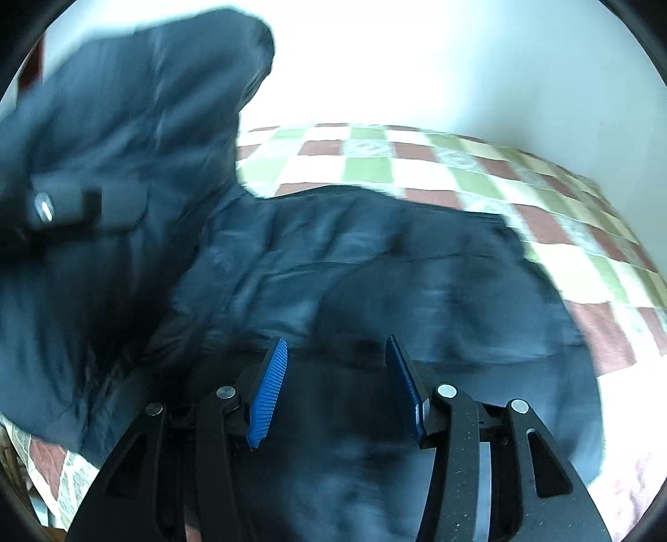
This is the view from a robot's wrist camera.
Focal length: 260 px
[request] the point at x=303, y=175 further from lens than the point at x=495, y=89
[reply] No
[request] Give the depth of the point at x=209, y=420 relative to the camera. Report lengths in mm.
[reply] About 56 millimetres
[request] Where along the depth axis is the bed at x=459, y=167, counting from the camera (mm)?
[reply] About 432 millimetres
